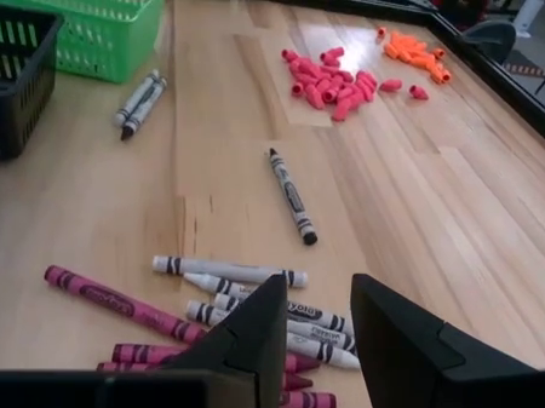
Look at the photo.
How far ahead of the fingertips is the single dark crayon, measured along the gripper's pointing direction?
Answer:
15.5 cm.
With a tolerance of 1 cm, is the gripper pointed at the single dark crayon?
Answer:
No.
